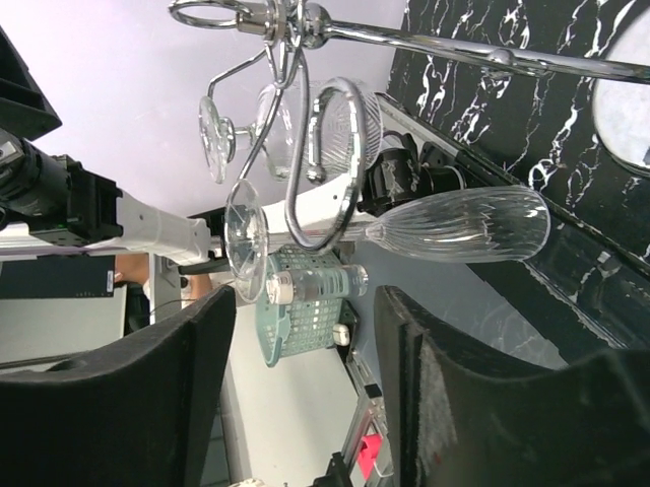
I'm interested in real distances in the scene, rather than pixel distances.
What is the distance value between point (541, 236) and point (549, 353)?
22.1 cm

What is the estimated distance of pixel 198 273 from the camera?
24.08 inches

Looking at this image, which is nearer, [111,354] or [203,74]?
[111,354]

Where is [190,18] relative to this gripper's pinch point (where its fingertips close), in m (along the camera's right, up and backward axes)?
(-0.051, 0.117, -0.024)

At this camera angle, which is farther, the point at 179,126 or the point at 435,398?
the point at 179,126

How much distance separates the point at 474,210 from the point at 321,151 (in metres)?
0.167

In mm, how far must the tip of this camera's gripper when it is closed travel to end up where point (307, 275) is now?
645

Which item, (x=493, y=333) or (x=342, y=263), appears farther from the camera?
(x=342, y=263)

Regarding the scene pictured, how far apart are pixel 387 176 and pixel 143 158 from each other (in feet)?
1.490

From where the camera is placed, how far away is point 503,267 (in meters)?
0.480

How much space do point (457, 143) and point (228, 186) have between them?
43.3 centimetres

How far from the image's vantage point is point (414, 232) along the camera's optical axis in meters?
0.235

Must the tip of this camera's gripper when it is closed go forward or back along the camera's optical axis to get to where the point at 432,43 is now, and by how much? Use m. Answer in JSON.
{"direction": "forward", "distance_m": 0.031}

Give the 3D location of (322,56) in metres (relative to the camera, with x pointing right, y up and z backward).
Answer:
(-0.006, 0.329, -0.684)

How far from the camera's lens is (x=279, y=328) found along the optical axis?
870mm

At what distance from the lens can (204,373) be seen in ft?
0.348

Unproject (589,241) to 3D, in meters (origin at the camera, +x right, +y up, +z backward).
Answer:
(0.254, 0.005, -0.380)

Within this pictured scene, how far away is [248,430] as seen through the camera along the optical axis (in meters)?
2.104

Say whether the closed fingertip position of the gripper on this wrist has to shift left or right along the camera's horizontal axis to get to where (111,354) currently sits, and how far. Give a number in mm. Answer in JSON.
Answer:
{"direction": "left", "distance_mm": 35}

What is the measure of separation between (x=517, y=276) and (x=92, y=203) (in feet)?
1.519

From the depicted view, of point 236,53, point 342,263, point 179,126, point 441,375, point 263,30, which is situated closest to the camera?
point 441,375

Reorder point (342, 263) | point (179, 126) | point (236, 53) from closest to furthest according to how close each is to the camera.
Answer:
point (236, 53), point (179, 126), point (342, 263)

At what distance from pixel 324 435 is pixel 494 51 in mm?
2246

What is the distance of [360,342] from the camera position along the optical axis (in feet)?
2.891

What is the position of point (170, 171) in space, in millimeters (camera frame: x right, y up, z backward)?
(-282, 137, -722)

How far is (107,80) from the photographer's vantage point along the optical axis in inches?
23.82

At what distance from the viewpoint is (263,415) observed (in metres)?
2.175
